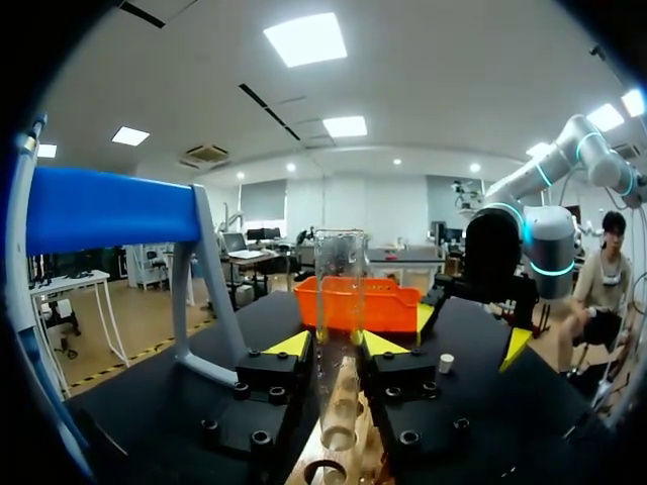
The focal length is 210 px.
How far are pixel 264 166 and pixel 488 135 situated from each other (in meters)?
4.431

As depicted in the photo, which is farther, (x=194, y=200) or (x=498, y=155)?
(x=498, y=155)

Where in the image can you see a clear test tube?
(341, 293)

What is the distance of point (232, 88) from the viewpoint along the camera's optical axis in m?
1.647

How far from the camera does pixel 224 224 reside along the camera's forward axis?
9.608ft

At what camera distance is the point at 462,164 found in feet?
12.142

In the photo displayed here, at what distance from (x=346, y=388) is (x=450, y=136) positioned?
390.5 centimetres

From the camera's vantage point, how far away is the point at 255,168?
4.341 meters

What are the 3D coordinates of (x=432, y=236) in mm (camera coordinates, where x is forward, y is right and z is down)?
(4885, 2396, -400)

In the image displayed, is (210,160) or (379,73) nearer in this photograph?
(379,73)

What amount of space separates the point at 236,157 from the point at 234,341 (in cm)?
455.9

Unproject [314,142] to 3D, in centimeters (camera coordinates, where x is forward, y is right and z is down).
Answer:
(349.0, -34.9, -198.1)

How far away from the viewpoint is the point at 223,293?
0.226 meters

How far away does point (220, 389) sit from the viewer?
0.723ft

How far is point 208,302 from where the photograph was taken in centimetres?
258.4

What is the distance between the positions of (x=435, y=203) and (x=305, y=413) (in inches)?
216.46

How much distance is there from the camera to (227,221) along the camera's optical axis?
287.0 centimetres

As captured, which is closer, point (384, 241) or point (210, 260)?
point (210, 260)
